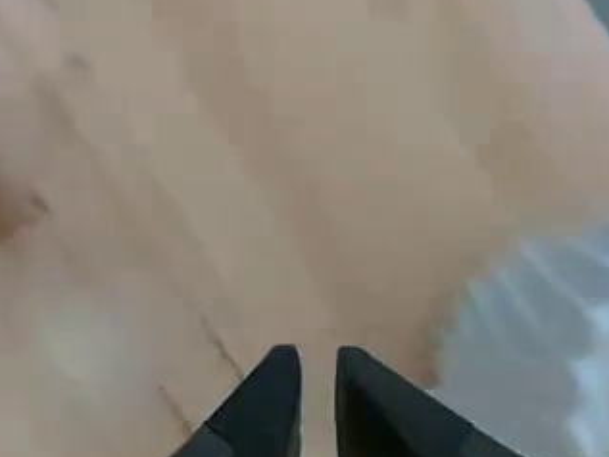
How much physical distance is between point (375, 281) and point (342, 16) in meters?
0.18

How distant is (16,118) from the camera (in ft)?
1.35

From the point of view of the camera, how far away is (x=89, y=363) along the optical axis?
38.9 centimetres

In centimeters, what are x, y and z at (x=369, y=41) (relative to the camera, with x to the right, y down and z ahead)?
(4.3, -12.4, 42.9)

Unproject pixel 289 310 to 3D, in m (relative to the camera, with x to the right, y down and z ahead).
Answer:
(-0.010, 0.053, 0.400)

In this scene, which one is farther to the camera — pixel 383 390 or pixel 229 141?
pixel 229 141

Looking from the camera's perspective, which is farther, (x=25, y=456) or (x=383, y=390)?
(x=25, y=456)

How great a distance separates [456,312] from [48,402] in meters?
0.27

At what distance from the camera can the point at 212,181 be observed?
1.348 feet

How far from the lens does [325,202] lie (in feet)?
1.35

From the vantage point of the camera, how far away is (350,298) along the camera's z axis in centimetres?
40.2

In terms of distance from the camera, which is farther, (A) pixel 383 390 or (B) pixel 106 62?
(B) pixel 106 62

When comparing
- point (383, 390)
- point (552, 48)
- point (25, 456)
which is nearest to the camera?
point (383, 390)

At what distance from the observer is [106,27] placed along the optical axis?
42.4cm

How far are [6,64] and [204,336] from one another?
0.23 metres

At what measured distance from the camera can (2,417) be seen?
382mm

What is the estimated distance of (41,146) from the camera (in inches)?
16.14

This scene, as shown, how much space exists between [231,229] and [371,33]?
0.528 feet

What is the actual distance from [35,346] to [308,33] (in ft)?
0.89

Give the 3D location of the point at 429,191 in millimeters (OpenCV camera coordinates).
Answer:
(81, -24, 415)

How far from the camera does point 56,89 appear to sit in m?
0.42

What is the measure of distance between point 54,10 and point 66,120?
77 mm

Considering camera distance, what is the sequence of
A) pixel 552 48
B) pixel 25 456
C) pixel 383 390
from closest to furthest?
pixel 383 390
pixel 25 456
pixel 552 48
